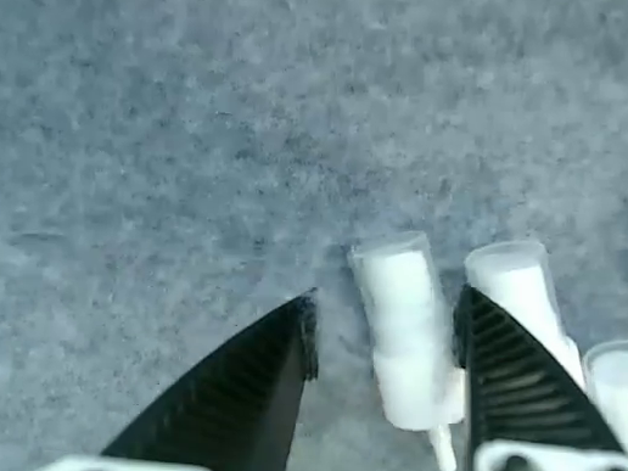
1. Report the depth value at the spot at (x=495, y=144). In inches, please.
Roughly 5.0 inches.
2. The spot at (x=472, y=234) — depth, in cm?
It's 13.2 centimeters away.
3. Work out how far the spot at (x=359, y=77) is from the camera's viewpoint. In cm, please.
It's roughly 12.6 centimeters from the lens.
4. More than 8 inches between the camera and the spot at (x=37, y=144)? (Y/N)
N
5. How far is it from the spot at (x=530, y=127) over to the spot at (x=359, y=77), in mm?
Roughly 41 millimeters in a straight line.
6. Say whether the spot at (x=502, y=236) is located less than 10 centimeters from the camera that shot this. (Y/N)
N
